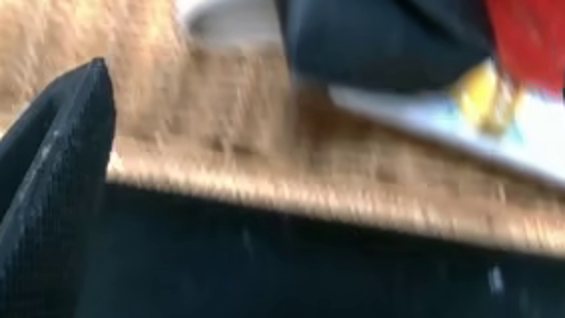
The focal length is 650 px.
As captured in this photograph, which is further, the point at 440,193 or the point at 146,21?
the point at 440,193

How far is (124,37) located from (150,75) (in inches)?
0.70

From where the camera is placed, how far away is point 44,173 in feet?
0.299

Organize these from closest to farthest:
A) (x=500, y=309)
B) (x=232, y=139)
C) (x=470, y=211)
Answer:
(x=470, y=211) → (x=232, y=139) → (x=500, y=309)

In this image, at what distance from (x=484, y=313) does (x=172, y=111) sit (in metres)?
0.166

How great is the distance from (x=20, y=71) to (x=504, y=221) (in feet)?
0.613

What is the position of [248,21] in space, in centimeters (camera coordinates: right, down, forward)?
(-1.3, -5.2, 24.0)

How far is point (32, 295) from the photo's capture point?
0.281 feet

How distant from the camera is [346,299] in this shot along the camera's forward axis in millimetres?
284

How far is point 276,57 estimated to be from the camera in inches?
10.34

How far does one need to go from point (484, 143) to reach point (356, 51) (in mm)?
87

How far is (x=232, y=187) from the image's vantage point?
0.205 metres

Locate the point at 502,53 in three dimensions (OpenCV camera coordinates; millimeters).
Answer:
(79, -38, 229)

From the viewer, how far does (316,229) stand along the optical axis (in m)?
0.278

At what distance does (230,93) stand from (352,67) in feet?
0.248

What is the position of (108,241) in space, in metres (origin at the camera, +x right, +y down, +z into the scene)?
(-0.069, 0.032, 0.261)

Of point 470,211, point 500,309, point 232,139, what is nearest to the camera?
point 470,211

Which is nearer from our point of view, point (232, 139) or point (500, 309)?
point (232, 139)

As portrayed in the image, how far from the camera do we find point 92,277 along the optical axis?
0.261 metres

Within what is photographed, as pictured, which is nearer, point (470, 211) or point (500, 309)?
point (470, 211)

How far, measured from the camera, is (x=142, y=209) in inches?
10.35

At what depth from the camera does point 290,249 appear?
0.908ft

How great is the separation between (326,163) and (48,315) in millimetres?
188
